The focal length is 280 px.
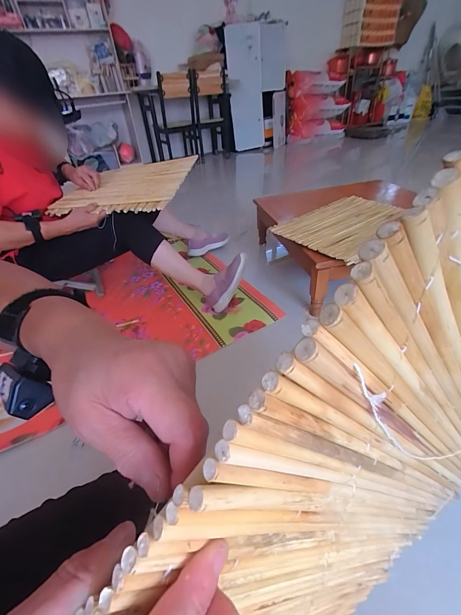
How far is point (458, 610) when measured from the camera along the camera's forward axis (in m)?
0.437

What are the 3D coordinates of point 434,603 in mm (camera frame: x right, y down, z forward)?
(324, 470, 448)

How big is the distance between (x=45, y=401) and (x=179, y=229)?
1.285m

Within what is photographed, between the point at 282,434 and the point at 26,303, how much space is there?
0.747 ft

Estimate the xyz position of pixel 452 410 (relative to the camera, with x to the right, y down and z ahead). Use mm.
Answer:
(168, 78, 213)

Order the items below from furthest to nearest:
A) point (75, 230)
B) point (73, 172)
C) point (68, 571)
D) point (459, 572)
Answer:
point (73, 172)
point (75, 230)
point (459, 572)
point (68, 571)

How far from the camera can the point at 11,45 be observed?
2.435 feet

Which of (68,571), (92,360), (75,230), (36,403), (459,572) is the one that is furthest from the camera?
(75,230)

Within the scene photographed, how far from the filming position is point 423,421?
0.632 feet

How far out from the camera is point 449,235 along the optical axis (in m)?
0.131

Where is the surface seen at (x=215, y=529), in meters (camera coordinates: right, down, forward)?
(-0.006, 0.094, 0.119)

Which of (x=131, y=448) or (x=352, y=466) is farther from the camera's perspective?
(x=352, y=466)

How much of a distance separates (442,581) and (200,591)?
618mm

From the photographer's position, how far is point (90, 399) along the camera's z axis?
148 millimetres

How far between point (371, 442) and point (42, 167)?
130.3 cm

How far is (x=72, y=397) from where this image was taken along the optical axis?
0.497 feet

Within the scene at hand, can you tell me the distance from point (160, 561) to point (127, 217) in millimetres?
1005

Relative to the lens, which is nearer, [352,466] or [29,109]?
[352,466]

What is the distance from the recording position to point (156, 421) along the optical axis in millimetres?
134

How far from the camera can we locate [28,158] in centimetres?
95.0

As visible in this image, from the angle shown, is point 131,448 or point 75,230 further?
point 75,230

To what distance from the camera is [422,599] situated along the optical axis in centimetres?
45.3

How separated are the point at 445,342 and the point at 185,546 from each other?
0.517ft
